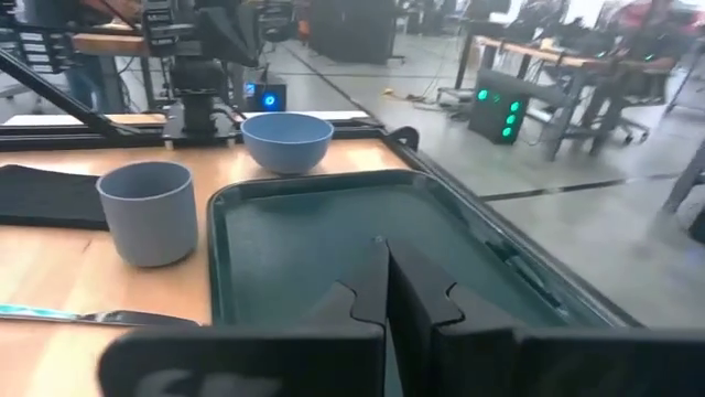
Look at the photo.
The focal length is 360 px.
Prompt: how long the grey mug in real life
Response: about 114mm

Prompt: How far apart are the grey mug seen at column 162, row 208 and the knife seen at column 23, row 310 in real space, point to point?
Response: about 137mm

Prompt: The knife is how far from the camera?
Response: about 304mm

